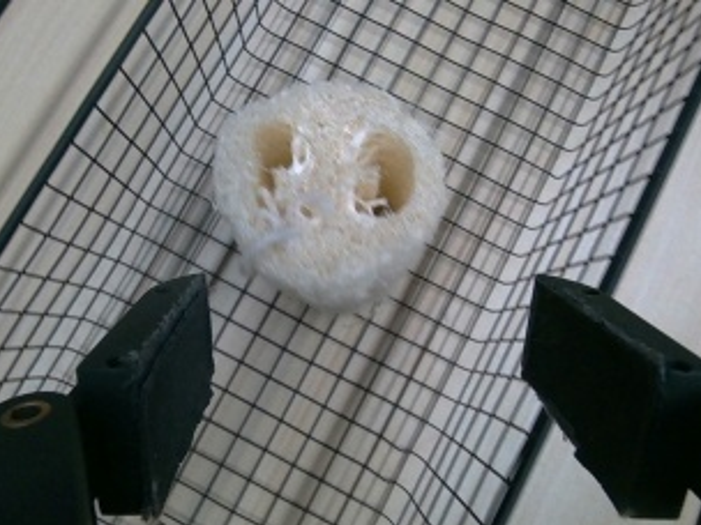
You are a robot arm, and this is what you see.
Query: The loofah sponge at pixel (330,164) — how wide is it in reality?
Result: ~6.1cm
Query: please estimate depth for the loofah sponge at pixel (330,164)
Result: ~12.9cm
